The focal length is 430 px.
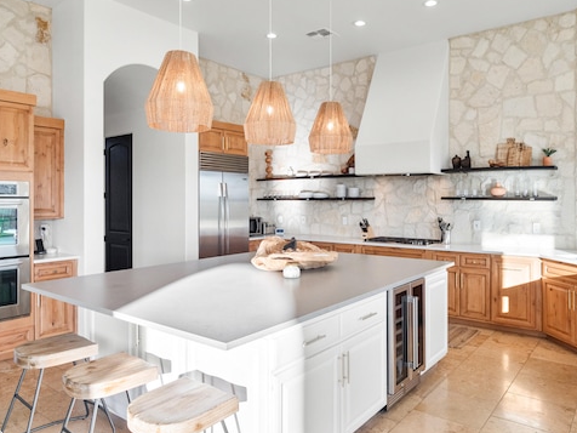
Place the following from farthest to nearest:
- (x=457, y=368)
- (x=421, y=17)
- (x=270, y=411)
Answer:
(x=421, y=17) > (x=457, y=368) > (x=270, y=411)

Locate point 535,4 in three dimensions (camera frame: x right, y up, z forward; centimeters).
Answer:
(262, 225, 443)

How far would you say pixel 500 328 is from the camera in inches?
186

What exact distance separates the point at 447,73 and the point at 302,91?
238cm

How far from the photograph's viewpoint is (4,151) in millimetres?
3862

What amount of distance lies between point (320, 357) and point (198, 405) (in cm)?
73

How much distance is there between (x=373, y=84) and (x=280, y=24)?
62.5 inches

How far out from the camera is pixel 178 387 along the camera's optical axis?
6.28ft

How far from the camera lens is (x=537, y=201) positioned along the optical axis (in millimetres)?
4916

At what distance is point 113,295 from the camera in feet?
7.88

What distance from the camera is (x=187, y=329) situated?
1808 mm

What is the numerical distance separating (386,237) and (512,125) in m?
2.14

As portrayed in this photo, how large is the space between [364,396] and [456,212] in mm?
3522

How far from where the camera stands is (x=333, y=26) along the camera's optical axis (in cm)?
502

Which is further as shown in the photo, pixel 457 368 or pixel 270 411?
pixel 457 368

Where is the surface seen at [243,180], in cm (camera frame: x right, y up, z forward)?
(-61, 50, 593)

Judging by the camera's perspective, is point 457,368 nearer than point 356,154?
Yes

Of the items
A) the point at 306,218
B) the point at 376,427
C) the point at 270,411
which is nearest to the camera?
the point at 270,411

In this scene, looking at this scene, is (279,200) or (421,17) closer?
(421,17)

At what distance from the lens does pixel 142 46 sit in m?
4.78

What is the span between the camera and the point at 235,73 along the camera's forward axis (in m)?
6.84

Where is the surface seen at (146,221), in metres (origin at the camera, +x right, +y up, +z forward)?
(-1.86, -0.06, 5.75)

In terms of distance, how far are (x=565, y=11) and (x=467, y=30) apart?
1032 mm
